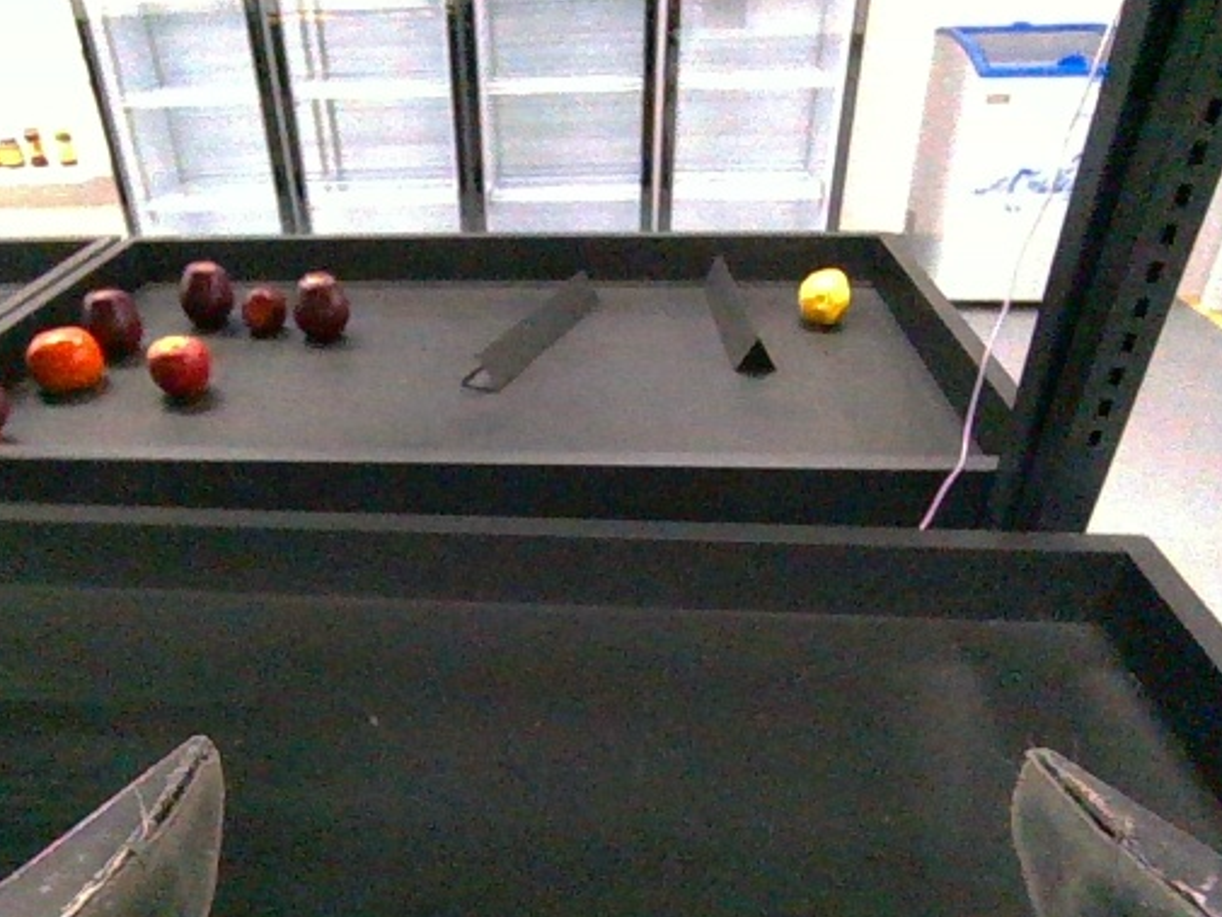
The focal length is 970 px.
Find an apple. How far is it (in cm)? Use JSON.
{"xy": [180, 359], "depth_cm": 109.3}
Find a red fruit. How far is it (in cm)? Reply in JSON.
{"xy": [110, 315], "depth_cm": 121.1}
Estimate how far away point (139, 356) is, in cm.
123.5
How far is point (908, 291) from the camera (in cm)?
125.5
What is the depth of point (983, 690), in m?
0.708
